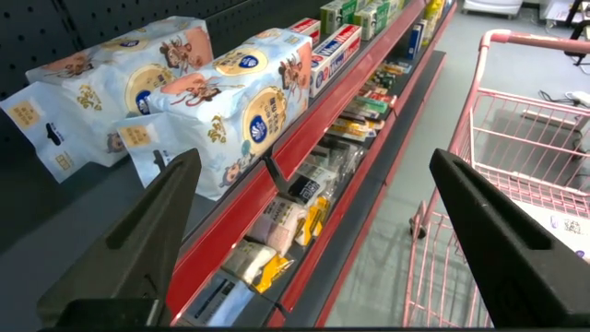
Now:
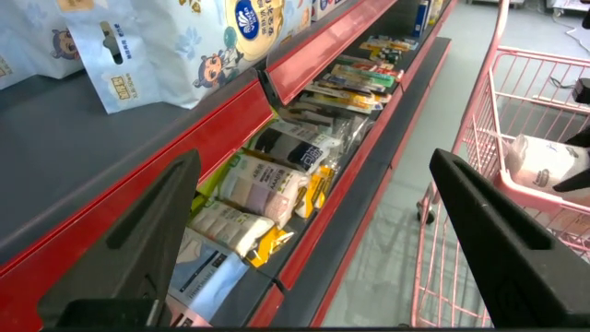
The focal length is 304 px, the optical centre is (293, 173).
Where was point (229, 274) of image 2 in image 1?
[236, 300]
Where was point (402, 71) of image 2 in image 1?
[395, 96]
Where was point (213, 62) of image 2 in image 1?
[233, 168]
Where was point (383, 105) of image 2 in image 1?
[377, 132]
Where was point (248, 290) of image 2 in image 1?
[254, 314]
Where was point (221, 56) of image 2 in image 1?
[239, 162]
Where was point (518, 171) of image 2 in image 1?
hidden
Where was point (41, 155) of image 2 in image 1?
hidden
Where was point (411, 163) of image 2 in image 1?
[405, 179]
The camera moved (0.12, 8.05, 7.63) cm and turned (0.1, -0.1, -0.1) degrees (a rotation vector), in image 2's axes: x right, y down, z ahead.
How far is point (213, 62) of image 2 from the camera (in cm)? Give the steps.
In image 1: (233, 168)
Lens distortion: small
Corrected for the turn = (233, 168) rotated by (-0.1, 0.1, 0.1) degrees = (234, 168)
Parallax in y = 168 − 62 = 106 px
Pixels from centre = 168 − 173 = -5 px
Depth = (focal length × move down − pixels from centre × move ahead) ÷ parallax = (304 × 8.05 − (-5) × 7.63) ÷ 106 = (2447.2 − (-38.15)) ÷ 106 = 2485.35 ÷ 106 = 23.4 cm
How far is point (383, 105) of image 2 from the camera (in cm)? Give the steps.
In image 1: (377, 132)
Lens distortion: small
Corrected for the turn = (377, 132) rotated by (-0.1, 0.1, 0.1) degrees = (378, 133)
Parallax in y = 133 − 105 = 28 px
Pixels from centre = 133 − 173 = -40 px
Depth = (focal length × move down − pixels from centre × move ahead) ÷ parallax = (304 × 8.05 − (-40) × 7.63) ÷ 28 = (2447.2 − (-305.2)) ÷ 28 = 2752.4 ÷ 28 = 98.3 cm
